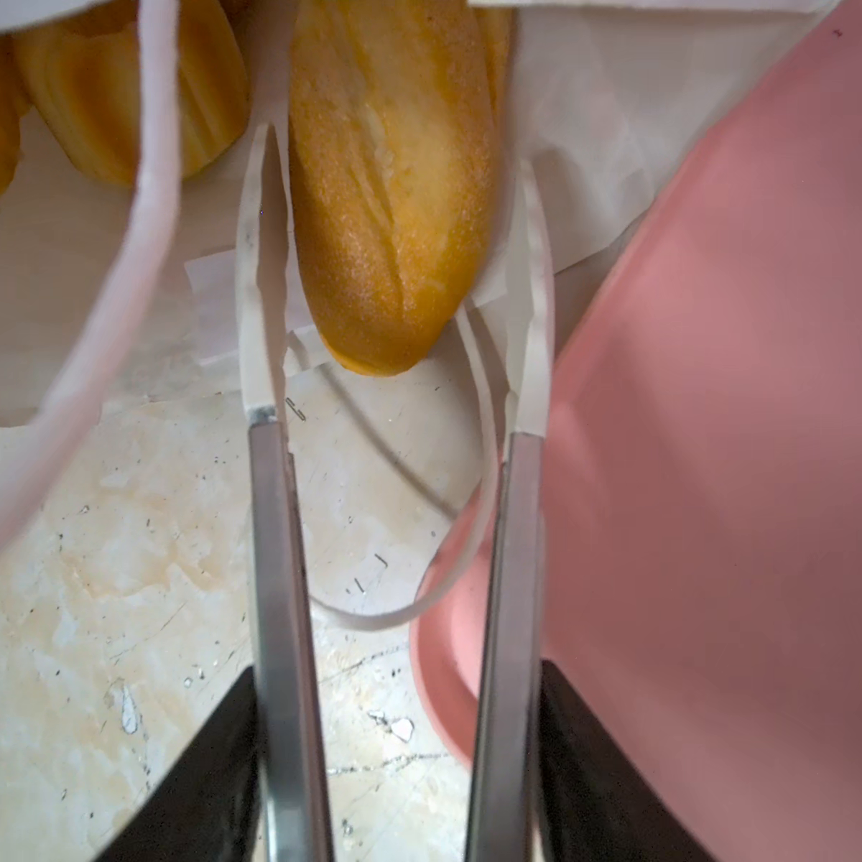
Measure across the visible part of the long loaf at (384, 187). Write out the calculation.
True size ~ 5.4 cm
Opposite edges: (291, 185), (499, 190)
Size in the image = sqrt((499 - 291)**2 + (190 - 185)**2) = 208 px
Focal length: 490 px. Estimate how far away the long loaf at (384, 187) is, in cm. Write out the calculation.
Depth = focal length * true size / size in the image = 490 * 5.4 / 208 = 12.7 cm
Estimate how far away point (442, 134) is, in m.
0.117
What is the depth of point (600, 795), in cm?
6.0
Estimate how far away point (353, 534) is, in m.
0.169
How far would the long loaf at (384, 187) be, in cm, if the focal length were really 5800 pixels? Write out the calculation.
Depth = focal length * true size / size in the image = 5800 * 5.4 / 208 = 150.6 cm
